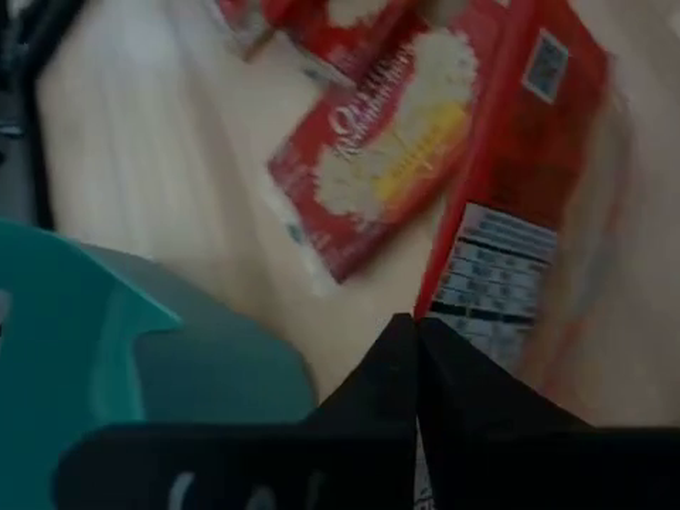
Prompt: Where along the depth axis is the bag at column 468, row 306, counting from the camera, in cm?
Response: 12.2

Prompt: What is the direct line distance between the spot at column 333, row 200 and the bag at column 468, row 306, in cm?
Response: 15.3

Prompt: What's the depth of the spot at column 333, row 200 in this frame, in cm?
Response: 26.3

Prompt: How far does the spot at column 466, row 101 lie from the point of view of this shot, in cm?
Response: 22.5

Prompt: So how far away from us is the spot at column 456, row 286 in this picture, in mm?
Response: 118

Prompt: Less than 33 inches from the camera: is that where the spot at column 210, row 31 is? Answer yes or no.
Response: yes

